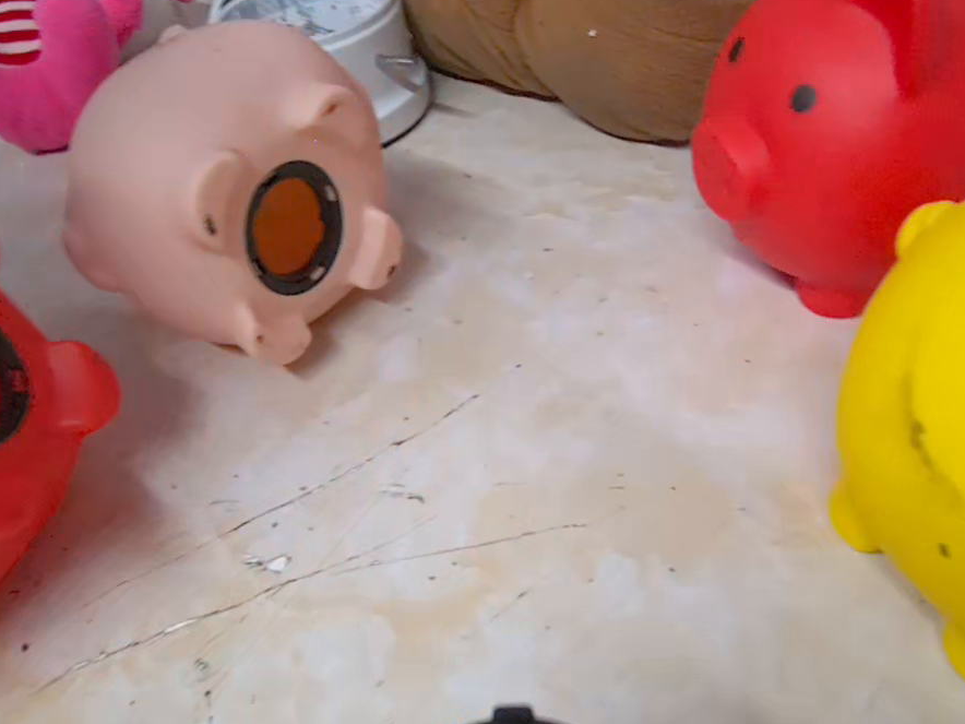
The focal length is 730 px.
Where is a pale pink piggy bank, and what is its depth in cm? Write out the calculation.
Pixel: (228, 220)
Endpoints: (116, 291), (358, 86)
Size in pixels = √((358 - 116)² + (291 - 86)²) = 317 px
True size ≈ 11.1 cm
Depth = focal length · true size / size in pixels = 730 · 11.1 / 317 = 25.6 cm
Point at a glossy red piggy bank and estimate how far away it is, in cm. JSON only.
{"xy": [890, 74], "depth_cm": 21.4}
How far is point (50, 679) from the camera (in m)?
0.217
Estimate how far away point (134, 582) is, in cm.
23.7
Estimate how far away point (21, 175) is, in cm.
43.1
